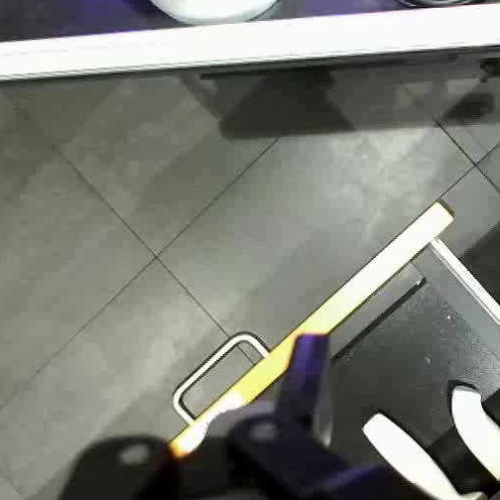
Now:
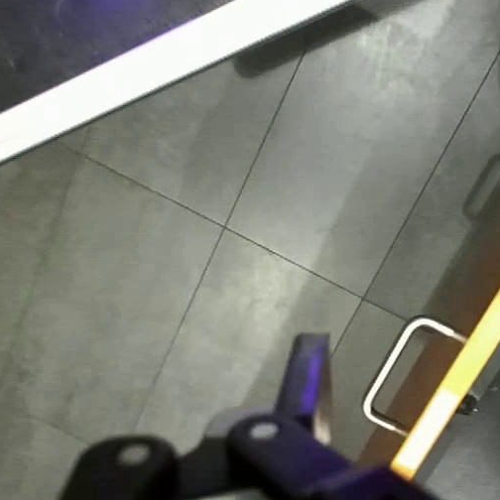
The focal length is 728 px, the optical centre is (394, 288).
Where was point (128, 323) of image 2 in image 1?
[33, 312]
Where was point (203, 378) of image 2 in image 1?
[81, 388]
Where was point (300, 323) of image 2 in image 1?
[190, 367]
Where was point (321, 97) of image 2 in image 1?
[283, 176]
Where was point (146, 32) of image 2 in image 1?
[110, 30]
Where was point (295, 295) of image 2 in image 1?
[195, 340]
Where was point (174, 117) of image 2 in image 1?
[151, 147]
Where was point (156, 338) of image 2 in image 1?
[53, 335]
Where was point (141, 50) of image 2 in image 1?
[99, 39]
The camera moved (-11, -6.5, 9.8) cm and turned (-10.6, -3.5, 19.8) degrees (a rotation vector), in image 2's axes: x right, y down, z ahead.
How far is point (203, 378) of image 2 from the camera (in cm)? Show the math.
In image 1: (81, 388)
Lens distortion: small
With the camera's turn undone = (81, 388) rotated by (10.6, 3.5, -19.8) degrees = (165, 343)
Disparity in x = 165 − 203 = -38 px
Pixels from centre = 165 − 394 = -229 px
Depth = (focal length × move right − pixels from centre × move ahead) / disparity = (728 × (-11) − (-229) × 9.8) / (-38) = (-8008 − (-2244.2)) / (-38) = -5763.8 / (-38) = 151.7 cm
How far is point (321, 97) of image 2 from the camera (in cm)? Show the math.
In image 1: (283, 176)
Lens distortion: small
With the camera's turn undone = (283, 176) rotated by (10.6, 3.5, -19.8) degrees = (268, 76)
Disparity in x = 268 − 321 = -53 px
Pixels from centre = 268 − 394 = -126 px
Depth = (focal length × move right − pixels from centre × move ahead) / disparity = (728 × (-11) − (-126) × 9.8) / (-53) = (-8008 − (-1234.8)) / (-53) = -6773.2 / (-53) = 127.8 cm
